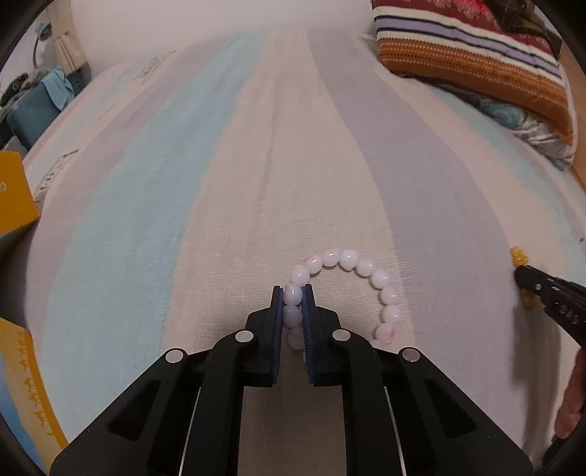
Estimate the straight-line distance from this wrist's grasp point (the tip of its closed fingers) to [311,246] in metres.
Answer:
0.037

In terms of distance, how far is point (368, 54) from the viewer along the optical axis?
0.476 metres

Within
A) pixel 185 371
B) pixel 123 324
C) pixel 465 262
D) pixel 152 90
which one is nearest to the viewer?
pixel 185 371

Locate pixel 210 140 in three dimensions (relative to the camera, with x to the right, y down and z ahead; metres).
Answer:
(-0.088, -0.110, 0.218)

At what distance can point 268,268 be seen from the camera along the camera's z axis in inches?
5.37

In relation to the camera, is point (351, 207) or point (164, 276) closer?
point (164, 276)

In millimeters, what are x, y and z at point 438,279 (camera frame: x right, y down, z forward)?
(102, 27, 130)

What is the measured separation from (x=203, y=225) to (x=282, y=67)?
1.395 feet

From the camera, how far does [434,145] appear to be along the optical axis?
22.9 cm

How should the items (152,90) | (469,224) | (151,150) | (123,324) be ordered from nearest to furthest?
(123,324)
(469,224)
(151,150)
(152,90)

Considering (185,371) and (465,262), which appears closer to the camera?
(185,371)

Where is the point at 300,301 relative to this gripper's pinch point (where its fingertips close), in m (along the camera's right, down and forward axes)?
(0.005, -0.001, -0.010)

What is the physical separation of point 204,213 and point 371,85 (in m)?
0.406

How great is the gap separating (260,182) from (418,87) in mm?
506

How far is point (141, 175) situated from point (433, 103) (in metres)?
0.517

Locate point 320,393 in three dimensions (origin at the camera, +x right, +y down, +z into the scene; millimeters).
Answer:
(15, 79, 97)

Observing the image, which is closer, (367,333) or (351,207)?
(367,333)

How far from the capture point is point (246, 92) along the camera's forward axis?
301 millimetres

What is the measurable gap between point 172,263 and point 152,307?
33mm

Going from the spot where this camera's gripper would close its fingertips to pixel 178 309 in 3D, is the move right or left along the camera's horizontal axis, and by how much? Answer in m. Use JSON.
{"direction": "left", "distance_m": 0.068}

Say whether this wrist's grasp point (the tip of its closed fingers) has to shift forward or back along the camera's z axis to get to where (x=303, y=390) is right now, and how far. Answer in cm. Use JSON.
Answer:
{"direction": "back", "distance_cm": 3.2}

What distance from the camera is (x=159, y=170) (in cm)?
19.3

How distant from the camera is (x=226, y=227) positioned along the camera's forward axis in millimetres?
153

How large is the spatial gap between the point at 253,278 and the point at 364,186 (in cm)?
11.6

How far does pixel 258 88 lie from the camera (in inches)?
12.23

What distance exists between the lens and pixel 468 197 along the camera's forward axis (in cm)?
17.7

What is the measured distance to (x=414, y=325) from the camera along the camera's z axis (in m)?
0.114
